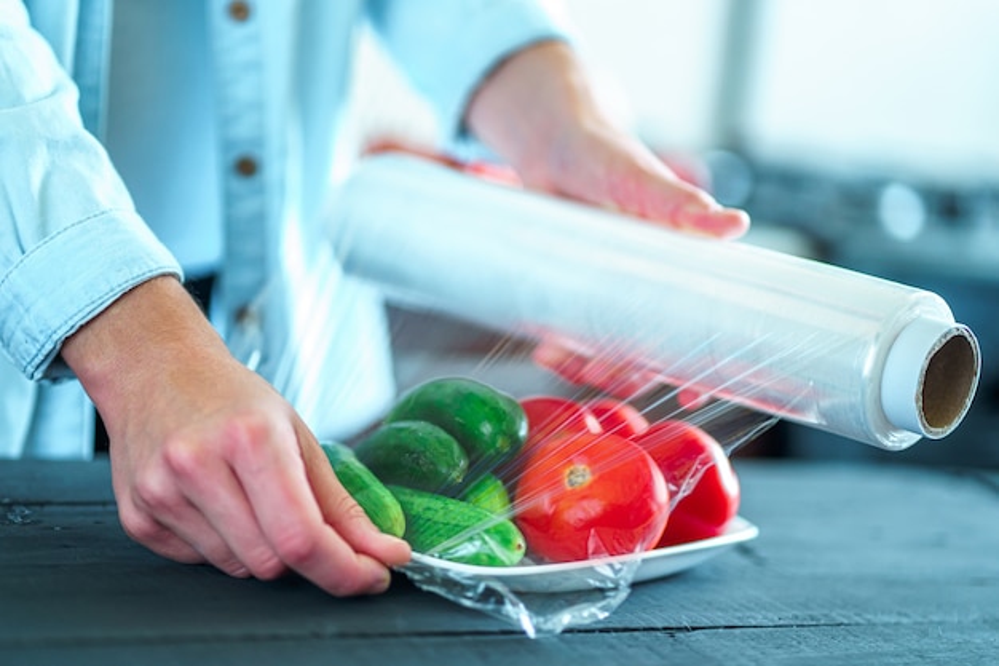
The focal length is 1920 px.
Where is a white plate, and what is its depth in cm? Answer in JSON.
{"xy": [592, 566], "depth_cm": 77.8}
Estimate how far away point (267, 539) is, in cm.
73.2
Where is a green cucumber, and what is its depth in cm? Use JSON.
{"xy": [468, 417], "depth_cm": 82.1}
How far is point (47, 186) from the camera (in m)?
0.802
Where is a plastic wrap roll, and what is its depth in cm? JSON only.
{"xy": [663, 299], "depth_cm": 85.3}
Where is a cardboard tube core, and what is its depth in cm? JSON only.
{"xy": [931, 377], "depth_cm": 79.1}
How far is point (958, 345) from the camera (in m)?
0.787
